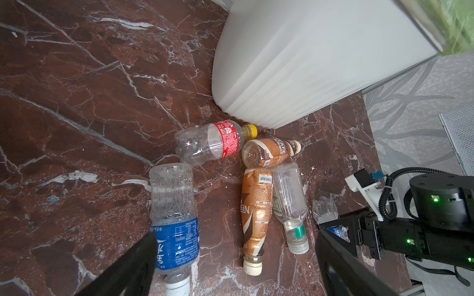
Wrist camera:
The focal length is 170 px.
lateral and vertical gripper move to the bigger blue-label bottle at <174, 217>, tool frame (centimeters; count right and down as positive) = -8, 8
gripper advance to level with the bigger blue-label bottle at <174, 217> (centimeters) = 9
